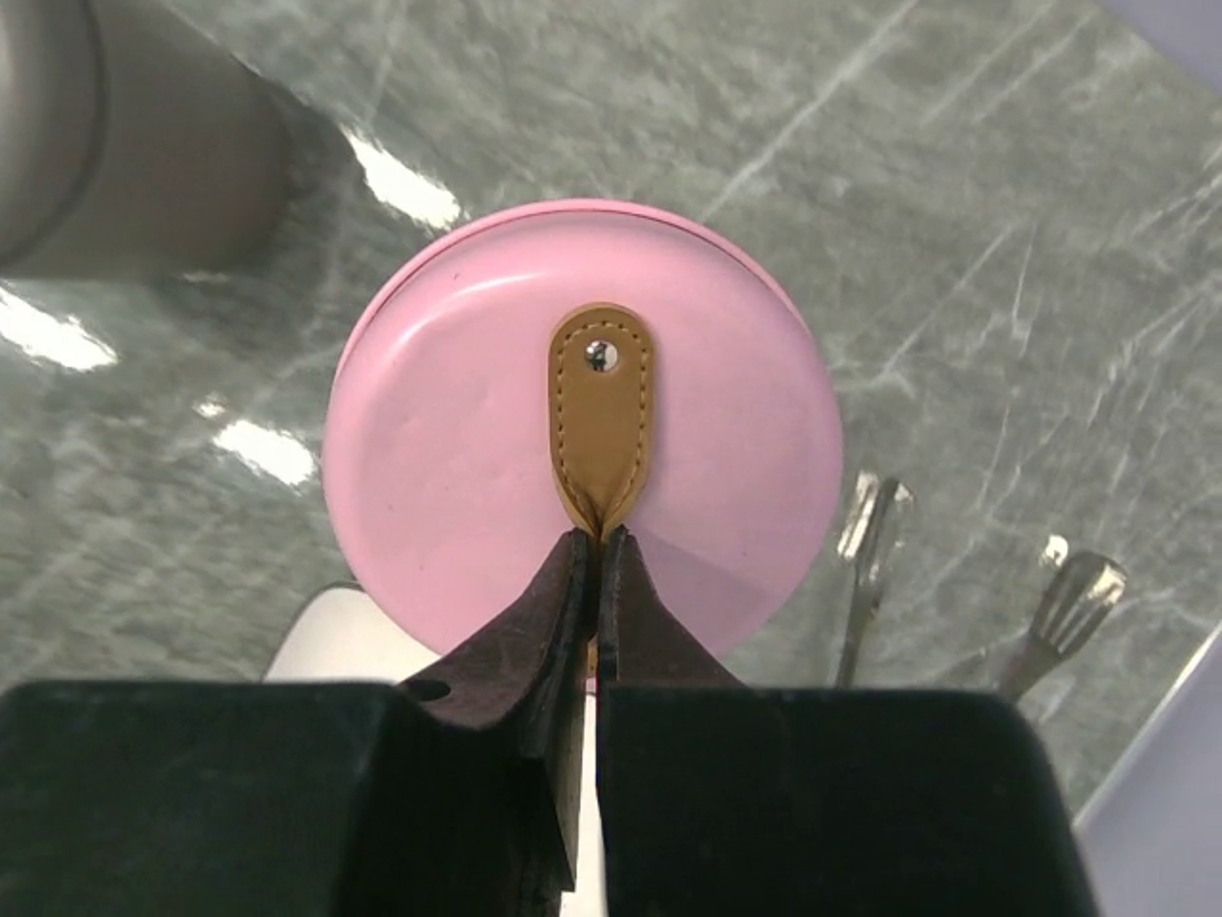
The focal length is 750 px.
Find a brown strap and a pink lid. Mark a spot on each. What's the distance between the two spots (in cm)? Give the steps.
Brown strap: pixel (600, 367), depth ≈ 13.6 cm
Pink lid: pixel (447, 514), depth ≈ 15.0 cm
Difference in the image plane ≈ 4.1 cm
Depth difference = 15.0 - 13.6 = 1.4 cm
Distance = sqrt(difference in the image plane^2 + depth difference^2) = sqrt(4.1^2 + 1.4^2) = 4.3 cm
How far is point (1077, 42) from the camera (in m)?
0.352
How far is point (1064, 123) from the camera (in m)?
0.359
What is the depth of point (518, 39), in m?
0.328
